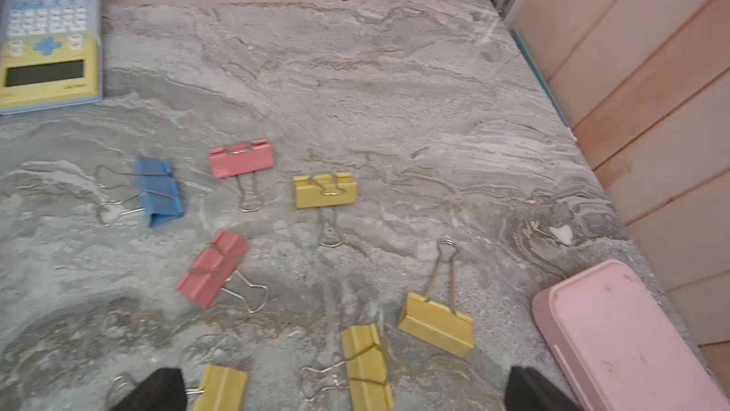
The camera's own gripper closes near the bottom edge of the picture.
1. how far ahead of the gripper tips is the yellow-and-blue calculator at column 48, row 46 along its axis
Close to 10.8 inches.
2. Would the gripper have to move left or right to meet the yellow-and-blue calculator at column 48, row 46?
Left, as far as I can tell.
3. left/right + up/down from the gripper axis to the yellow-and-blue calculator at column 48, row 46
It's 10.8 inches left and 1.9 inches up.
